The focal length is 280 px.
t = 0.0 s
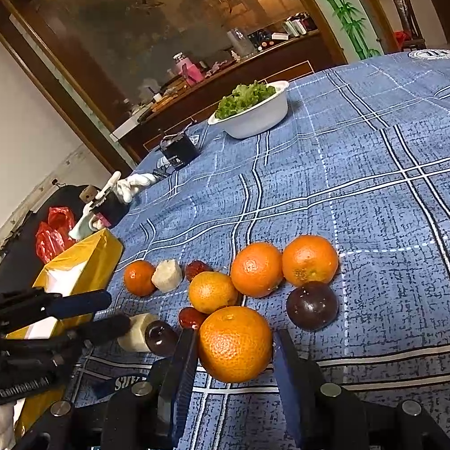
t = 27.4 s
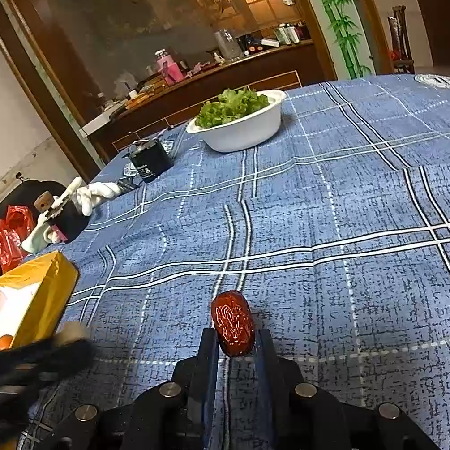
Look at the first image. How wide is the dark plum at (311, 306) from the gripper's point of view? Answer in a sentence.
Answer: The real-world width of the dark plum at (311, 306) is close to 28 mm.
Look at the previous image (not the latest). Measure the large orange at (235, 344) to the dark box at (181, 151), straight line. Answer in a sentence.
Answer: The estimated distance from the dark box at (181, 151) to the large orange at (235, 344) is 435 mm.
